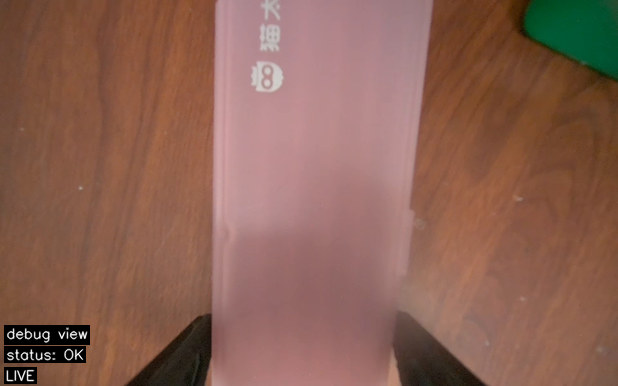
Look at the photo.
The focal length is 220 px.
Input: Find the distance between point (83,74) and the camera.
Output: The depth is 93 millimetres.
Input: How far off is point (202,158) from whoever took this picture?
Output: It's roughly 96 millimetres from the lens.
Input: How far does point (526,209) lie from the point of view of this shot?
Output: It's about 98 millimetres away.
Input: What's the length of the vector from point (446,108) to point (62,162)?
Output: The distance is about 172 millimetres.
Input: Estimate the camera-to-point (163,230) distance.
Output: 100 millimetres or so.
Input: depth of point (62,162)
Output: Maybe 98 millimetres.
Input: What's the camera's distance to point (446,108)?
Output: About 93 millimetres.
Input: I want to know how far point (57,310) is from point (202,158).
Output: approx 103 millimetres
